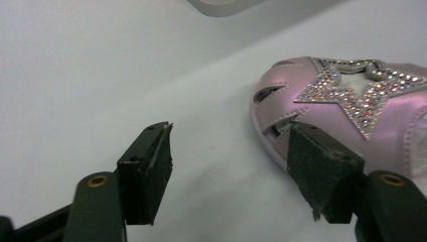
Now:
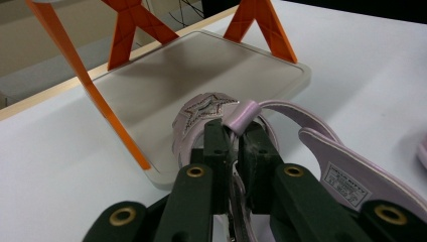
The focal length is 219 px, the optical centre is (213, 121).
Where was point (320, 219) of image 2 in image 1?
on the gripper
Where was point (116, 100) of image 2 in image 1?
out of view
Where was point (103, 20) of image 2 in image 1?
out of view
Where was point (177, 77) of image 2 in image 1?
out of view
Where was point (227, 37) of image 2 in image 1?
out of view
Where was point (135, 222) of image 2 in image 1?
on the gripper
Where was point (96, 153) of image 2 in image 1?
out of view
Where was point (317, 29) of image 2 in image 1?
out of view
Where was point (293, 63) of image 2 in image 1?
out of view
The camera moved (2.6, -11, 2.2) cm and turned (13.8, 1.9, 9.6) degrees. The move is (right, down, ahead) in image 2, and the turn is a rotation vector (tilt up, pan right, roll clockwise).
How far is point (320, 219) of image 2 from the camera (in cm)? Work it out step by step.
In image 1: it moves with the camera, so can't triangulate
Depth ≈ 5.1 cm
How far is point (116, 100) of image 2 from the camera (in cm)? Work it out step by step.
In image 1: out of view, so can't triangulate
Depth ≈ 30.4 cm
